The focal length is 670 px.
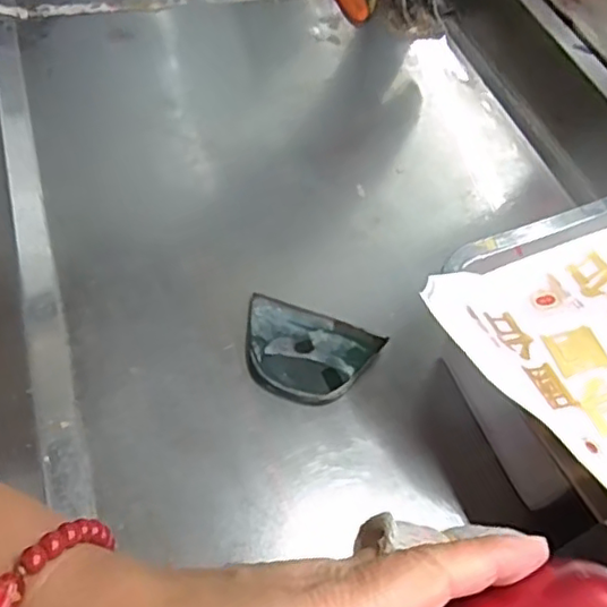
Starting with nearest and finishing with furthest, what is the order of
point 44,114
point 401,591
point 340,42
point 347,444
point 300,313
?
point 401,591 → point 347,444 → point 300,313 → point 44,114 → point 340,42

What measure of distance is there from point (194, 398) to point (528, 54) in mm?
415

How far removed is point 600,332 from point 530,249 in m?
0.06

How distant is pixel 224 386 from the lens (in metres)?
0.38

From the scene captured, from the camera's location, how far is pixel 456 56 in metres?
0.60

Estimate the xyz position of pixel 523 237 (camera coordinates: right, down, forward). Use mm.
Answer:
(127, -39, 392)

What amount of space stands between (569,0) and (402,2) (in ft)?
0.49

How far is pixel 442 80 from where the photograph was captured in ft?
1.94

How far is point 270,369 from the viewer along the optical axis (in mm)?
378

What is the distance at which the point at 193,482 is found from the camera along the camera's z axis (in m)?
0.35

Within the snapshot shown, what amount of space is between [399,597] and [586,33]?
541 millimetres

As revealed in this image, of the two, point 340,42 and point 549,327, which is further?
point 340,42

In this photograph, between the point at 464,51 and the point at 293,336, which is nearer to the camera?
the point at 293,336

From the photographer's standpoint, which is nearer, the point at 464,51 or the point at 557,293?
the point at 557,293

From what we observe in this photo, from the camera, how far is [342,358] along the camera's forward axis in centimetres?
39.4

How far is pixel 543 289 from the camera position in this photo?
385 mm

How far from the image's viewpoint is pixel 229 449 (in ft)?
1.18

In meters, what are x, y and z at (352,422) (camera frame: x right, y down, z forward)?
(0.027, 0.067, 0.378)

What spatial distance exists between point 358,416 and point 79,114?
0.36 metres

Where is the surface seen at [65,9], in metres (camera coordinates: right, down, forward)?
(-0.206, -0.253, 0.565)

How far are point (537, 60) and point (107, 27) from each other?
14.52 inches

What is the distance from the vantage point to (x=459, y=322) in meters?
0.33

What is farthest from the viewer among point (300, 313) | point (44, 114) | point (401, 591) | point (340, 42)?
point (340, 42)
